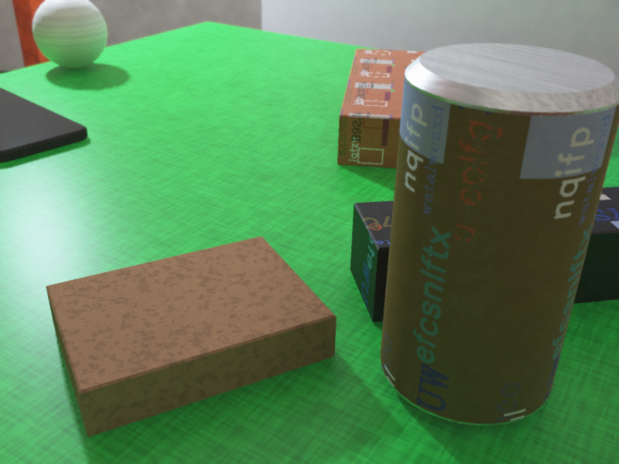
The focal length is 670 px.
distance camera the ball at column 70, row 32
600 millimetres
Estimate the distance between the camera and the can at column 491, row 224.
196 millimetres
Is the box at column 185, row 330 more distant from the camera than 300 millimetres? (yes/no)
No
Less than 300 millimetres between the lens and the point at column 63, row 8? (yes/no)
No
